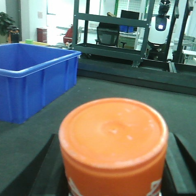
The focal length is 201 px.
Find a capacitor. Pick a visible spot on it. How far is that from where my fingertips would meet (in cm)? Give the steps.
Where the fingertips would meet: pixel (112, 141), depth: about 12.0 cm
Capacitor: pixel (113, 135), depth: about 8.2 cm
Ahead = object depth - fingertip depth = 8.2 - 12.0 = -3.8 cm
Right of the fingertips: about 0.0 cm
Down from the fingertips: about -1.2 cm
Distance = sqrt(ahead^2 + right^2 + down^2) = sqrt((-3.8)^2 + 0.0^2 + (-1.2)^2) = 4.0 cm
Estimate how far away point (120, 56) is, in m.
1.60
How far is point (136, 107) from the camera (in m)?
0.10
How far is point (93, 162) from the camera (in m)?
0.07
